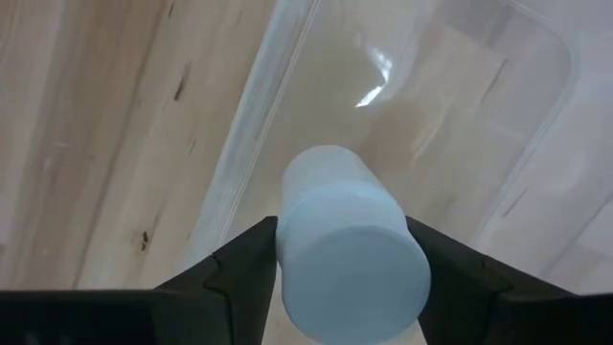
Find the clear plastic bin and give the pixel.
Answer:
(498, 126)

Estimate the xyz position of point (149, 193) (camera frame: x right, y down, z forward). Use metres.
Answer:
(-0.073, 0.009, 0.143)

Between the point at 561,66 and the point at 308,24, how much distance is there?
4.45 inches

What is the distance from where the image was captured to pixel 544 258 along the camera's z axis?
16.7cm

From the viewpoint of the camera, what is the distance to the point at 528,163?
0.149 metres

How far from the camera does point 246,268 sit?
0.229 feet

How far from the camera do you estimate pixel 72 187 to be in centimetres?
14.0

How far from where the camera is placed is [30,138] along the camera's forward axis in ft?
0.433

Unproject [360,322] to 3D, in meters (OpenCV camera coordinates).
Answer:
(0.013, 0.038, 0.079)

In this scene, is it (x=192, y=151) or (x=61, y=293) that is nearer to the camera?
(x=61, y=293)

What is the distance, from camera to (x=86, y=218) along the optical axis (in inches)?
5.69

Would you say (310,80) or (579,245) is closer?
(310,80)

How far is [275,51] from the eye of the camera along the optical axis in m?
0.128

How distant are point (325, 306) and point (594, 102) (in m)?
0.158

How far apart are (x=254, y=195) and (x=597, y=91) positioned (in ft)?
0.539

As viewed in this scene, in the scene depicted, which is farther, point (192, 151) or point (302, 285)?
point (192, 151)

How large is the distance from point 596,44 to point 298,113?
133 millimetres

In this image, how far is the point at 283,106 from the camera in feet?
0.441
